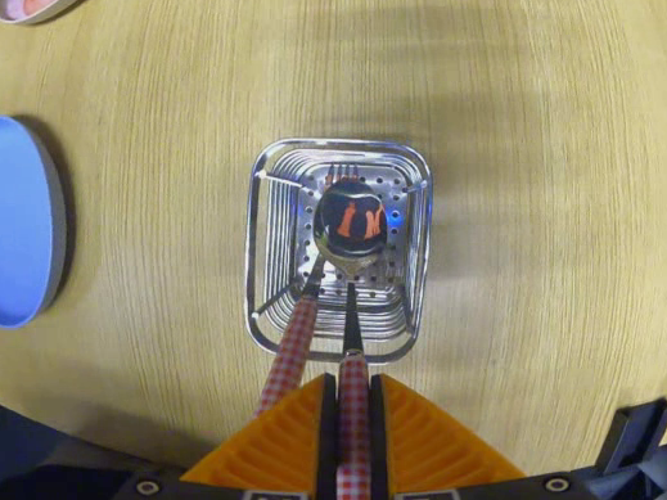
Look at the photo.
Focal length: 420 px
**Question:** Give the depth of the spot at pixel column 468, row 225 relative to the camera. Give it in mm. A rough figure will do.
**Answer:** From the look of it, the spot at pixel column 468, row 225 is 266 millimeters from the camera.

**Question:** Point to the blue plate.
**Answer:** column 0, row 220

